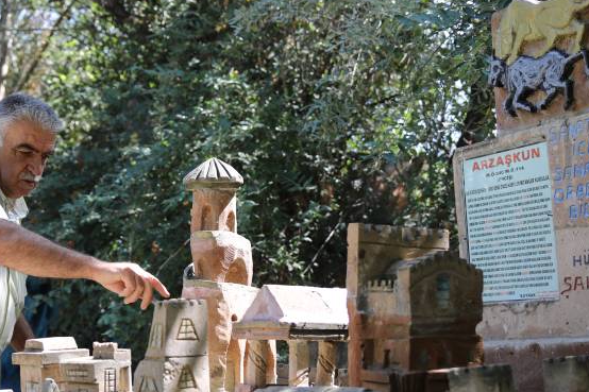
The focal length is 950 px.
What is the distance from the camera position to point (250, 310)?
6.66 m

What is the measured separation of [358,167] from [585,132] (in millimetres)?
7103

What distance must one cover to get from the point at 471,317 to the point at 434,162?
5.86m

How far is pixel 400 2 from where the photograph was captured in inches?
385

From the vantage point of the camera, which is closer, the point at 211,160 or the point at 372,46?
the point at 211,160

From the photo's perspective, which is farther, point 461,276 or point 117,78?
point 117,78

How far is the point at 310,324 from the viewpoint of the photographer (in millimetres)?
6521

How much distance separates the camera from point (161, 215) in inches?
486

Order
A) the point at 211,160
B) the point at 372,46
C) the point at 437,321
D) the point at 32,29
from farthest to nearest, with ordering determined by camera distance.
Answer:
the point at 32,29 > the point at 372,46 > the point at 211,160 > the point at 437,321

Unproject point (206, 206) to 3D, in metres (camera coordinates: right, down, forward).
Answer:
(-0.74, 0.09, 7.95)

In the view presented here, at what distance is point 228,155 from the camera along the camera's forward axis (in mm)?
11874

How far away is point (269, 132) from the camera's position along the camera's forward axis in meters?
12.4

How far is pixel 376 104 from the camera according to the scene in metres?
11.9

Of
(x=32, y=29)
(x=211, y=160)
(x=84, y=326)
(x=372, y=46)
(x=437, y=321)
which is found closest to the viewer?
(x=437, y=321)

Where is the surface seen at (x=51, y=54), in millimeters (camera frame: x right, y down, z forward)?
(-4680, -2733, 17991)

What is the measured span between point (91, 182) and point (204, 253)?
23.0 ft

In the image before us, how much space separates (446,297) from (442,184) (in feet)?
20.3

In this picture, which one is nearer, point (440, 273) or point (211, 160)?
point (440, 273)

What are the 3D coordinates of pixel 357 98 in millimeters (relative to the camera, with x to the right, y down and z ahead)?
(758, -1187, 11693)

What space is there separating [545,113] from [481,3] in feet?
9.08

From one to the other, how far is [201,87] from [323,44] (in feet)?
8.14

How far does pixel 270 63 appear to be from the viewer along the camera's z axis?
13.6 meters

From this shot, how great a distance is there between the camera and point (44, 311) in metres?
13.8
